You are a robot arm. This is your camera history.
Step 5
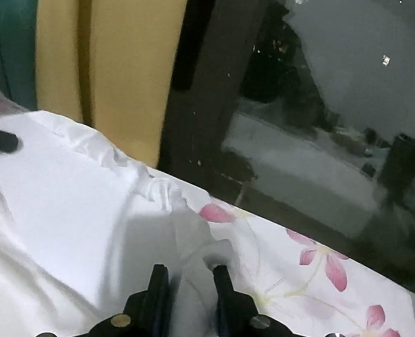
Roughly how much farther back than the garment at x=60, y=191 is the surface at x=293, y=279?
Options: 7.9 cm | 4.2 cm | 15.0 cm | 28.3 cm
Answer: 4.2 cm
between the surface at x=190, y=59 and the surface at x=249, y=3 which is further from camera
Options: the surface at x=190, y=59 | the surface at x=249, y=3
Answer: the surface at x=190, y=59
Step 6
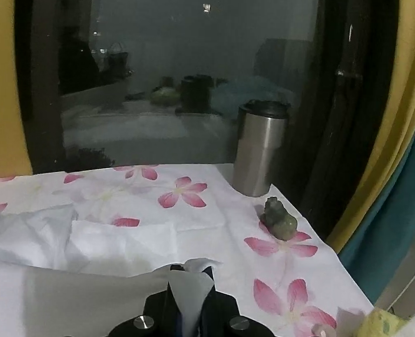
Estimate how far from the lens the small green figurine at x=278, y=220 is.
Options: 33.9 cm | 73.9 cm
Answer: 33.9 cm
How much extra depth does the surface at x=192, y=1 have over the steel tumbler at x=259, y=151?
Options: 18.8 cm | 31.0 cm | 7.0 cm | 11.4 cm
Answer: 11.4 cm
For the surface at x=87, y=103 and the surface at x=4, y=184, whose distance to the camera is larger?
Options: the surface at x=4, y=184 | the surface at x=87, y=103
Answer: the surface at x=87, y=103
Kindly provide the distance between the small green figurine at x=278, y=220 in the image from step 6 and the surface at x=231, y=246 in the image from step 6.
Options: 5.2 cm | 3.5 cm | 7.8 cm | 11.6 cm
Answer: 7.8 cm
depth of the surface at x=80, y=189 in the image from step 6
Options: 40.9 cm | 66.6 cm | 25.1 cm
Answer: 40.9 cm
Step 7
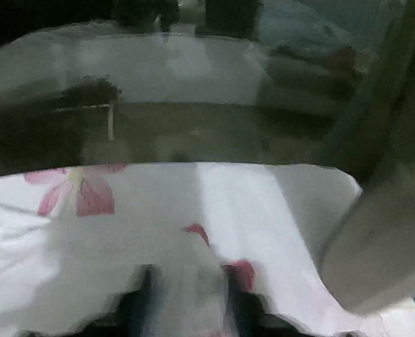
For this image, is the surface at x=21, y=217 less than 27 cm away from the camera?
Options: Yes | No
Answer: Yes
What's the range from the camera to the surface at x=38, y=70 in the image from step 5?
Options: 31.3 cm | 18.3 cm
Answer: 31.3 cm
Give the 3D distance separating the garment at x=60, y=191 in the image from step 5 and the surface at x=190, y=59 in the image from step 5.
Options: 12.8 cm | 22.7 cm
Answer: 22.7 cm
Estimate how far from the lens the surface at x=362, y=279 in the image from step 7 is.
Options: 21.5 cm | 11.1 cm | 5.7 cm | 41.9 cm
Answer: 11.1 cm
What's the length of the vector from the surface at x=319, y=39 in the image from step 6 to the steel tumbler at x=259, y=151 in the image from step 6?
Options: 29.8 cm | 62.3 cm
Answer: 62.3 cm
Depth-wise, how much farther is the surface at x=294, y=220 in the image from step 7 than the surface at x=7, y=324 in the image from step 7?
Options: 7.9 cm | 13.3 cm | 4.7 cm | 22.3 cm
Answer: 7.9 cm
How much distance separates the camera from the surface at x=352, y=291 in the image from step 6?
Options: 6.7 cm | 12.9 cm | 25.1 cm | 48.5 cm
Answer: 25.1 cm
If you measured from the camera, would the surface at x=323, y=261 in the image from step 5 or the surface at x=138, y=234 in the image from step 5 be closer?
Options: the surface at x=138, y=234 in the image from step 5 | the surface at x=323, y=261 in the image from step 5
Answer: the surface at x=138, y=234 in the image from step 5
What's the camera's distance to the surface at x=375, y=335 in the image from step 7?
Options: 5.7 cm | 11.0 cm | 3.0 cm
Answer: 11.0 cm
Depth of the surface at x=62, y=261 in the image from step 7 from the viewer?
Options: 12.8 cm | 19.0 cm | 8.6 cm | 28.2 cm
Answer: 12.8 cm
